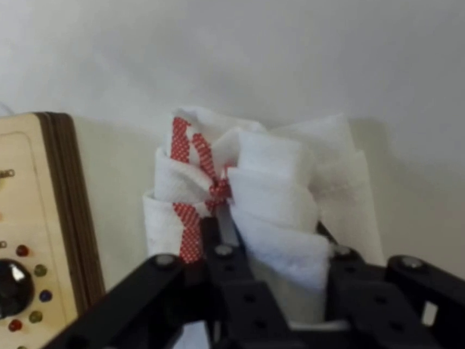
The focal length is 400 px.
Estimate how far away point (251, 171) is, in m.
0.14
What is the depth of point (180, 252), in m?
0.16
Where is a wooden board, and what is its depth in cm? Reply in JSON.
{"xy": [26, 143], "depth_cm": 17.3}
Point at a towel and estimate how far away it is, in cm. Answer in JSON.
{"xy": [285, 173], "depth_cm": 13.5}
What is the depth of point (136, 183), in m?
0.19
